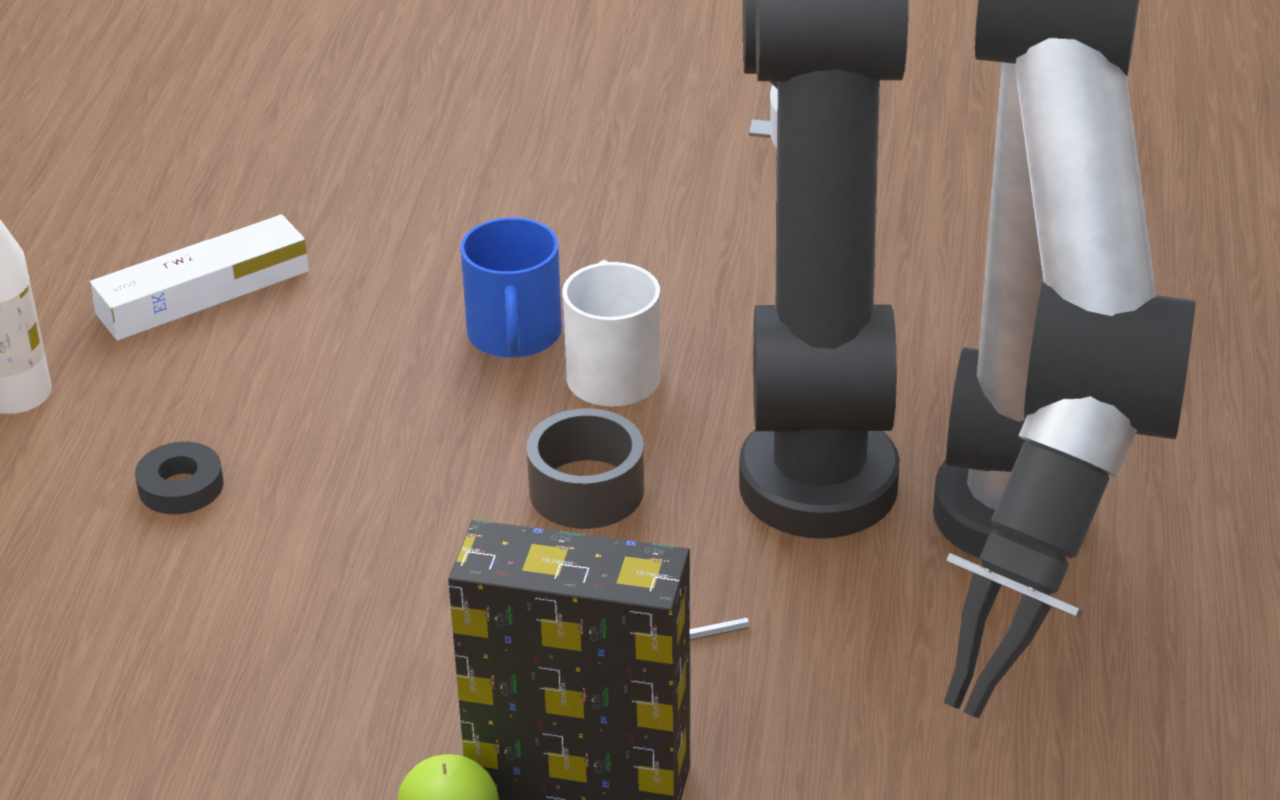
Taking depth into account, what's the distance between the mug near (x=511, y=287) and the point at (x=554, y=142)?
36 cm
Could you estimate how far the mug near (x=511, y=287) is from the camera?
208 cm
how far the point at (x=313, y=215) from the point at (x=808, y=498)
63 cm
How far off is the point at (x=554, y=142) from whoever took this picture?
241 cm
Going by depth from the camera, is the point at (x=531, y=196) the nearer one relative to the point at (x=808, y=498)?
no
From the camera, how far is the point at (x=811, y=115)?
180 cm
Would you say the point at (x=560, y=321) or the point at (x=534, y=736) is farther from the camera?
the point at (x=560, y=321)
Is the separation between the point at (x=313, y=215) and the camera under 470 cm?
yes
